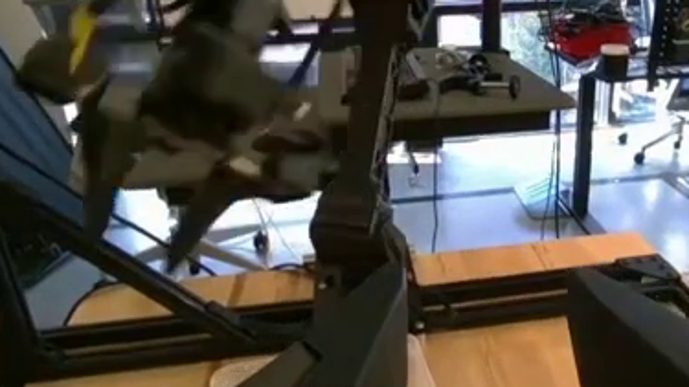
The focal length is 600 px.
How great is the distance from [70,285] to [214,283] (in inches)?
80.40

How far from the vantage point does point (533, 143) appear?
12.161 ft

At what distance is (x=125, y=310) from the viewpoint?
2.538 feet

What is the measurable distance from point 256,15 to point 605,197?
2.866m

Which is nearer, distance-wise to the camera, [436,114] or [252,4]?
[252,4]

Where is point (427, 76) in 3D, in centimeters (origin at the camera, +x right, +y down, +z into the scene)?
(16.2, -22.7, 113.3)

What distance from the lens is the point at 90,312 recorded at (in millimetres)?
782

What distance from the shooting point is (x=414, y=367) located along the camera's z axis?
1.805 ft

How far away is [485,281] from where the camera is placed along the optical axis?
0.731 metres

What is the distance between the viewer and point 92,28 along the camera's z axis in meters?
0.360

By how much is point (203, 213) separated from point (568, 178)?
2.847 metres

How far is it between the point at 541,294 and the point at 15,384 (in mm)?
579

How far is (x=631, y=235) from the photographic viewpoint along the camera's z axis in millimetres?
807

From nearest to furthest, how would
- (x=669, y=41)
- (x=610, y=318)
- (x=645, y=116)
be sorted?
(x=610, y=318) < (x=669, y=41) < (x=645, y=116)

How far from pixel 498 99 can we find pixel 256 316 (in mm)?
582

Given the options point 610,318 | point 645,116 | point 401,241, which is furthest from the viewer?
point 645,116

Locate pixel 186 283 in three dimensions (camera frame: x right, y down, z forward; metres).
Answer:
(-0.204, 0.119, 0.837)

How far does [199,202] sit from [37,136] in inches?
116.25

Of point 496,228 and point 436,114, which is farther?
point 496,228

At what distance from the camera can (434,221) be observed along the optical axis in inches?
112.14

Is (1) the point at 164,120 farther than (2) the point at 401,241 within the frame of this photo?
No

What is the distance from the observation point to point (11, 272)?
0.644 meters

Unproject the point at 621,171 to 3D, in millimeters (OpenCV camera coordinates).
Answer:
(1577, -126, 3175)
